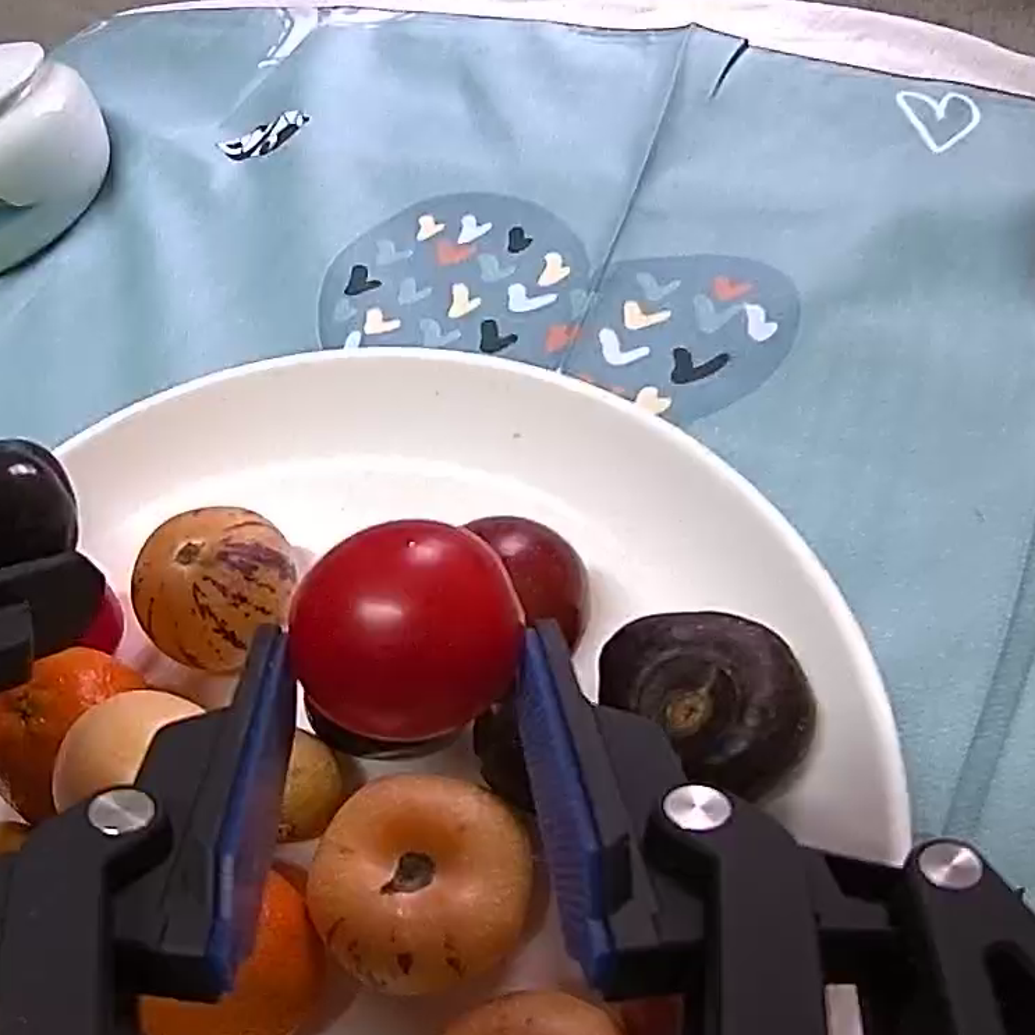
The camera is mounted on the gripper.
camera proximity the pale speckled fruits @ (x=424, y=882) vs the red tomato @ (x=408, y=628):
red tomato
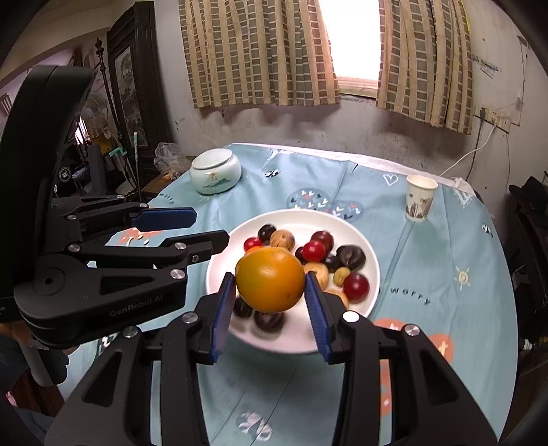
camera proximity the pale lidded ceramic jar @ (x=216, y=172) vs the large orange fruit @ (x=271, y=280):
large orange fruit
